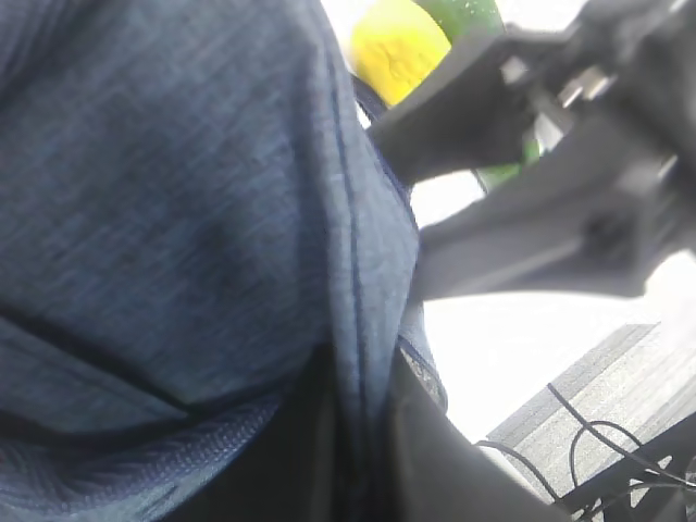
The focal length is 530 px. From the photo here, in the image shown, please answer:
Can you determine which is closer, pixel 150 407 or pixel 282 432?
pixel 282 432

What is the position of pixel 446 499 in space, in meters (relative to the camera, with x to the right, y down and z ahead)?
(0.012, 0.031, 0.066)

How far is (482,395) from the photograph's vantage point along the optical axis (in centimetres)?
36.7

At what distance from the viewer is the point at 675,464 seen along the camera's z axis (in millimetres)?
512

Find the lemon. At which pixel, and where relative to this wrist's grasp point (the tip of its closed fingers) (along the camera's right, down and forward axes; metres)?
(397, 38), offset (0.025, -0.150, 0.182)

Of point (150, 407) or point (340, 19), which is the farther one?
point (340, 19)

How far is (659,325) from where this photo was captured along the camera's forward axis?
5.899 feet

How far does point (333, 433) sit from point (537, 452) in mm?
1655

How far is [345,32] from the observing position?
29.8cm

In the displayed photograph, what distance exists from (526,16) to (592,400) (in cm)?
160.2

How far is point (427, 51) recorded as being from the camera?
308mm

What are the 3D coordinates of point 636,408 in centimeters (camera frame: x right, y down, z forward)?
(93.6, 53.5, 175.3)

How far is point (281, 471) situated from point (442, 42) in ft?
0.942

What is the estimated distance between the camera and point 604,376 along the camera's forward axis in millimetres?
1690

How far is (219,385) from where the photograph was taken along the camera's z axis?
133 millimetres

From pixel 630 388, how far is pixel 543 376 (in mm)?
1597

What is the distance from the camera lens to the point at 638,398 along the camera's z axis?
5.769ft
